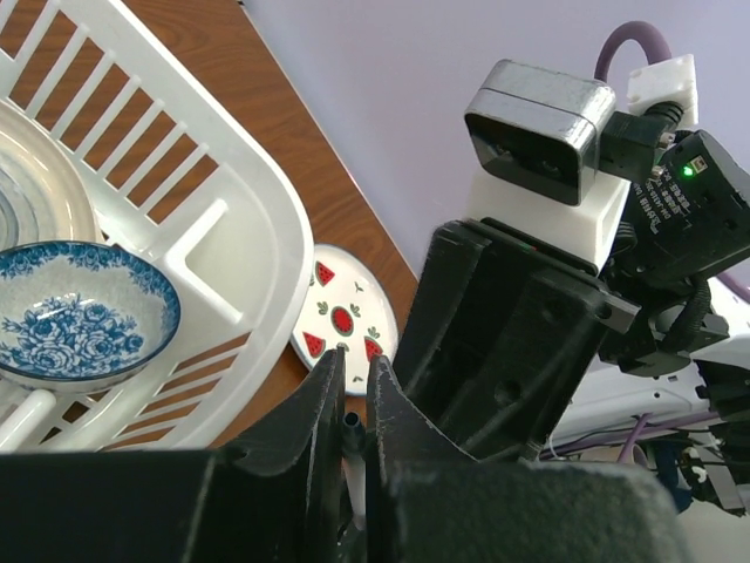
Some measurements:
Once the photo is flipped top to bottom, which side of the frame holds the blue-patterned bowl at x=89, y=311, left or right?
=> left
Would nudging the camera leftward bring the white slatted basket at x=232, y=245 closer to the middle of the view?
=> yes
